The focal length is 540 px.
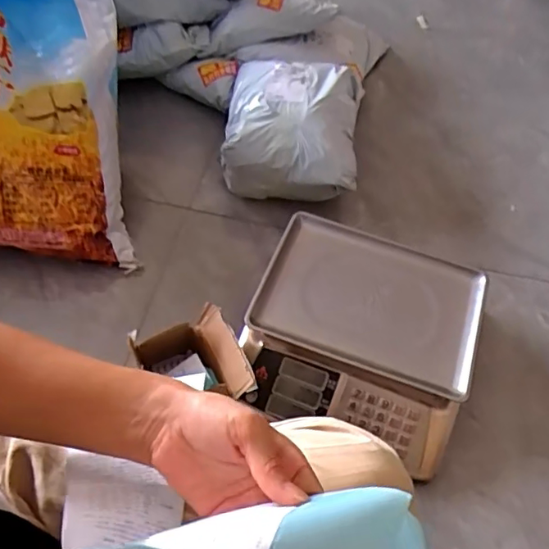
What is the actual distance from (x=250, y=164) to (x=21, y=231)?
40.0 centimetres

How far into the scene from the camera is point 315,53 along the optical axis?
1177 mm

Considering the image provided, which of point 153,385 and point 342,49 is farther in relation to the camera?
point 342,49

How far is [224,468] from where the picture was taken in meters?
0.348

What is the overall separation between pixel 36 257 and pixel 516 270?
0.879 metres

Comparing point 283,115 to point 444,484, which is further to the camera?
point 283,115

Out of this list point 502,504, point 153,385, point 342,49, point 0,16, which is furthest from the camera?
point 342,49

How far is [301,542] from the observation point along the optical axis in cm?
27.8

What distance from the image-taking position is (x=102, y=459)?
0.392 m

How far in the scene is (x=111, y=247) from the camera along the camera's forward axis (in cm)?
95.1

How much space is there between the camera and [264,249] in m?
1.029

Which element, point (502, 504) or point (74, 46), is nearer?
point (502, 504)

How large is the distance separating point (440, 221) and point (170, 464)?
860 millimetres

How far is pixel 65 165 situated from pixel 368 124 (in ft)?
2.017

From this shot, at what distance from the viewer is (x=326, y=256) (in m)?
0.889

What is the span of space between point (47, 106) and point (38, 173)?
0.117 m

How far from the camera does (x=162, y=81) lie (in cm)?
121.9

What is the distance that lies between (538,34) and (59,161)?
1195 mm

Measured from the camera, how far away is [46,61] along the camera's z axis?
97.2 cm

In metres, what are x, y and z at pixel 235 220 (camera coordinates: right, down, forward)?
(-0.075, -0.104, 1.054)

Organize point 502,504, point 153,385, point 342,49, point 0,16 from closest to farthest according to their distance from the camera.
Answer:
1. point 153,385
2. point 502,504
3. point 0,16
4. point 342,49

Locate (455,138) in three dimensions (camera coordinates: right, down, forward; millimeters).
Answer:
(394, -298, 1188)

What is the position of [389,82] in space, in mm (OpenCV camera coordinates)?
(278, -463, 1312)
